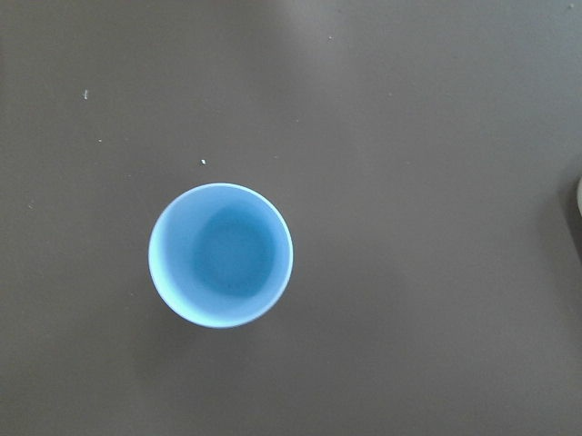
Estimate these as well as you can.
At what distance from the camera does pixel 353,185 appear? Report lengths in inches.
roughly 12.2in
Find the distance between pixel 363,233 and the camera. Report lengths in inches.
roughly 12.1in
What's the depth to pixel 330,16? Report lengths in inches.
roughly 12.7in
Is pixel 226,45 at less than 7in from the camera?
nope
Pixel 102,129 is how far from pixel 353,185? Report lengths in inches.
roughly 7.4in
Pixel 363,233 and pixel 139,170: distance? Report lengths in inches.
roughly 6.6in
